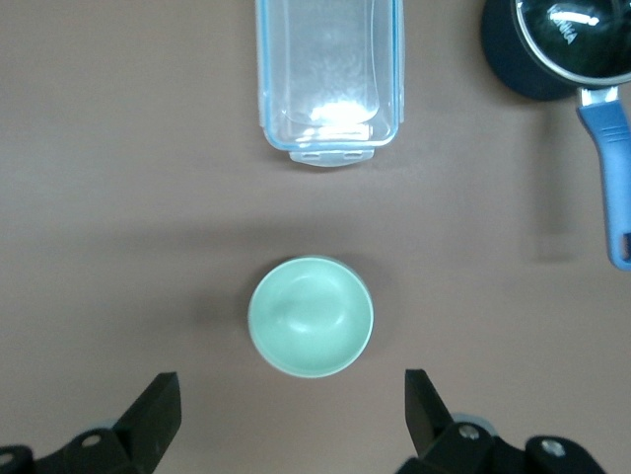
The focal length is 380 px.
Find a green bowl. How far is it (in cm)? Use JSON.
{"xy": [310, 315], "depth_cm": 45.3}
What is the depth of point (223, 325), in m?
0.461
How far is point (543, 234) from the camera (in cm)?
44.6
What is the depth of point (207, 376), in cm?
46.9
